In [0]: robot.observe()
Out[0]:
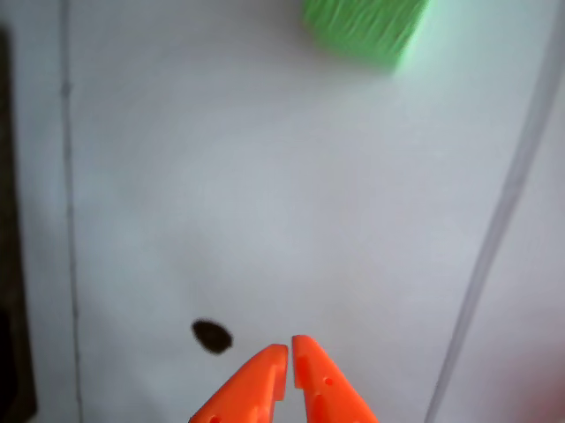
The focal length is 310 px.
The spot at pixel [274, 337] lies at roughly 0.194 m from the camera.
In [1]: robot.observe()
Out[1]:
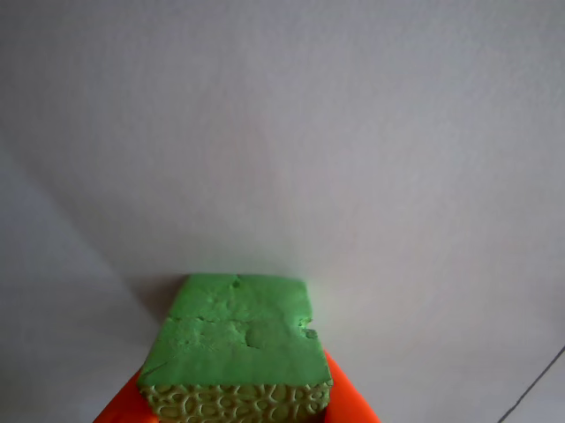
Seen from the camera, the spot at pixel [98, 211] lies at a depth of 0.078 m.
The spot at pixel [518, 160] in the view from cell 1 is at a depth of 0.072 m.
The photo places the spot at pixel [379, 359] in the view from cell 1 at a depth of 0.099 m.
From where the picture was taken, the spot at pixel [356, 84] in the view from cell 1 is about 0.065 m away.
